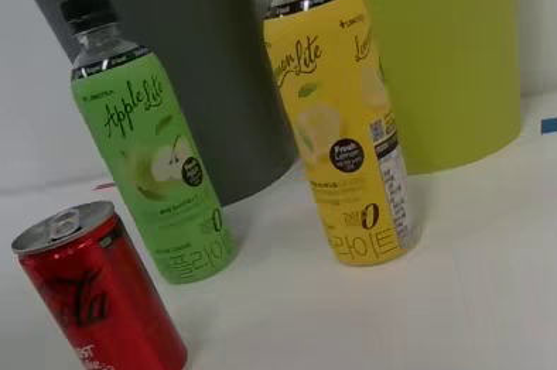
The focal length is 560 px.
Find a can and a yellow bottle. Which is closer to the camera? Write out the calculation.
Can: at (91, 274), depth: about 27.1 cm
Yellow bottle: at (321, 48), depth: about 30.3 cm
Depths: 27.1 < 30.3
Answer: can
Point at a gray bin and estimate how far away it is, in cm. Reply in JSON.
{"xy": [201, 12], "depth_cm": 46.6}
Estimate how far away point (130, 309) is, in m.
0.289
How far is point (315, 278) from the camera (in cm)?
37.9
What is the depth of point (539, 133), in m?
0.494
